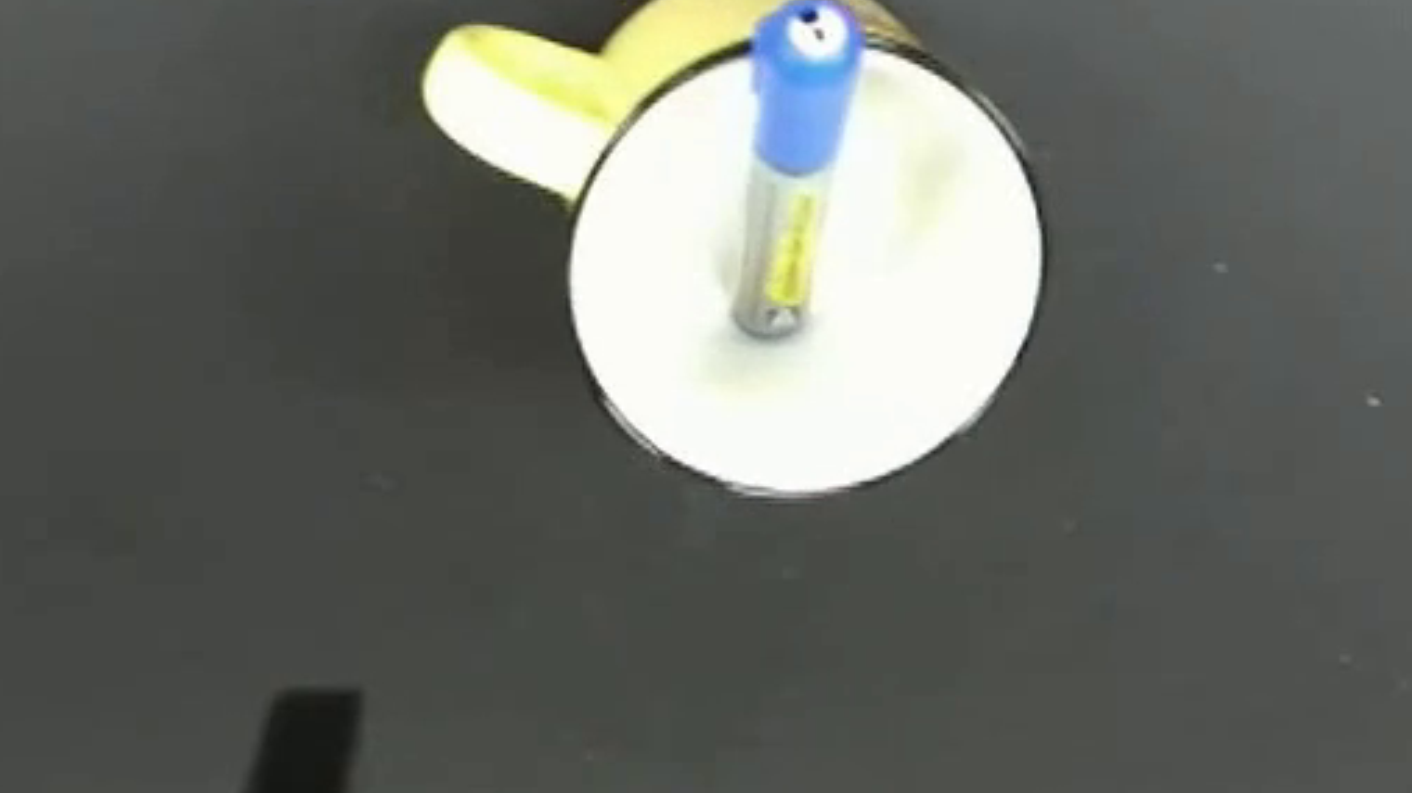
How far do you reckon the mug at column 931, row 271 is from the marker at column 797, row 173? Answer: Around 36 millimetres.
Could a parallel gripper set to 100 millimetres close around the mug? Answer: Yes
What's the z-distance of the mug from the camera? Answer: Its depth is about 403 millimetres.
